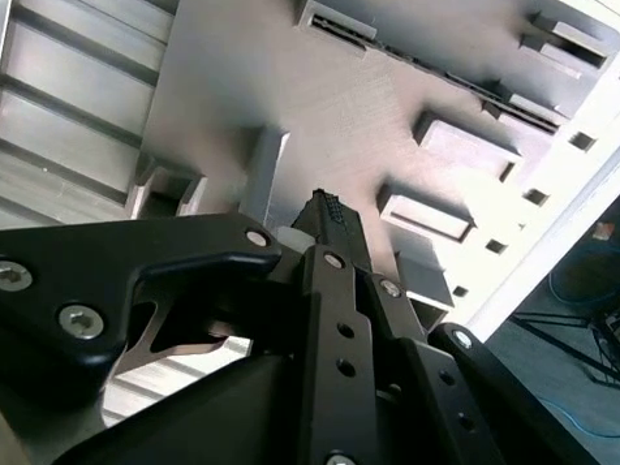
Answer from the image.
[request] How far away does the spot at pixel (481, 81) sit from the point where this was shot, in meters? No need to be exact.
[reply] approximately 0.28 meters
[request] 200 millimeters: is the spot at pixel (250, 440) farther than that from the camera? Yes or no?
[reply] no
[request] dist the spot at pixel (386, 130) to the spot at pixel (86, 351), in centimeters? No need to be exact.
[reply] approximately 25 centimeters
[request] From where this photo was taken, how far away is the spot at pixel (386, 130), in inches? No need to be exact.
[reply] approximately 12 inches
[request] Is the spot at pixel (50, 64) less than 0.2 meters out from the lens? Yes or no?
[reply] no
